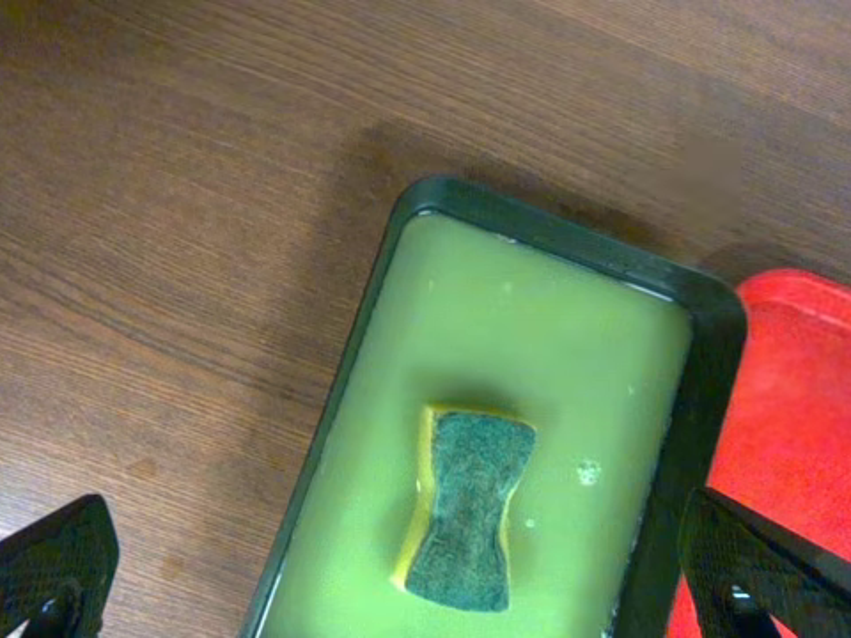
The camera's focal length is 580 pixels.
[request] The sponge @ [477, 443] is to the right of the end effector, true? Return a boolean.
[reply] True
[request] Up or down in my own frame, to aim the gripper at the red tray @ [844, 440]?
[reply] Down.
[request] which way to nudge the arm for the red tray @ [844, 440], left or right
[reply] Right.
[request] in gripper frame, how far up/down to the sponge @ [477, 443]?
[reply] Down 10.5 cm.
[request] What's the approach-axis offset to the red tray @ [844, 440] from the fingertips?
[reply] Around 19.4 cm.
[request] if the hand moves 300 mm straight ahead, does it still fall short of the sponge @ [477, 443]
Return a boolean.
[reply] False
